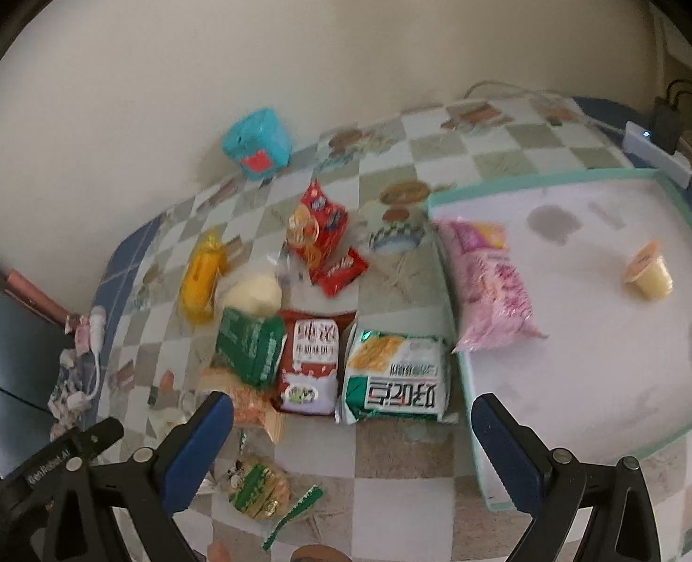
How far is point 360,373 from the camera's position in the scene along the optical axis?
0.17 metres

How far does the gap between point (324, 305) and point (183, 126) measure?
0.44 metres

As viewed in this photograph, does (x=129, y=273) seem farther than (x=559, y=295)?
Yes

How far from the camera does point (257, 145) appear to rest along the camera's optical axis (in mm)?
369

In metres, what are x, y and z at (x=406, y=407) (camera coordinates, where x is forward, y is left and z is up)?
(0.152, -0.035, -0.072)

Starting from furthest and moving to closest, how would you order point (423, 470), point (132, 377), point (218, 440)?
point (132, 377)
point (423, 470)
point (218, 440)

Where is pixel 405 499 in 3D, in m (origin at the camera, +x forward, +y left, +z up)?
(0.140, -0.038, -0.137)

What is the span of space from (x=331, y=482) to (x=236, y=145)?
16.42 inches

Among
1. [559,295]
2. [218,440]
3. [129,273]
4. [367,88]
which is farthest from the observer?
[129,273]

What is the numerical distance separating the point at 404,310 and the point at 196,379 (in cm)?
21.9

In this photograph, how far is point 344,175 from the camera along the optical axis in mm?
341

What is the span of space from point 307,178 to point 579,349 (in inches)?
14.14

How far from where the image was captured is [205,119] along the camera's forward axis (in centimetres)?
40.0

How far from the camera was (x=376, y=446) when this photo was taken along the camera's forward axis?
167 mm

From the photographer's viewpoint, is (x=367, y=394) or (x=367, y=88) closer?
(x=367, y=394)

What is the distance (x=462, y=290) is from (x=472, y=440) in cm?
9.6

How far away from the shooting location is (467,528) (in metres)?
0.11

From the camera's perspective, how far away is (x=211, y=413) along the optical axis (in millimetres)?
82

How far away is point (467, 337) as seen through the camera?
0.490 feet

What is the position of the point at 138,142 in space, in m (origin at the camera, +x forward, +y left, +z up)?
(0.414, 0.412, 0.290)

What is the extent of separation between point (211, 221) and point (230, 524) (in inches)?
16.20

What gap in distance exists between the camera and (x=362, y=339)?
19.0cm

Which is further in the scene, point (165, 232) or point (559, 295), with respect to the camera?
point (165, 232)
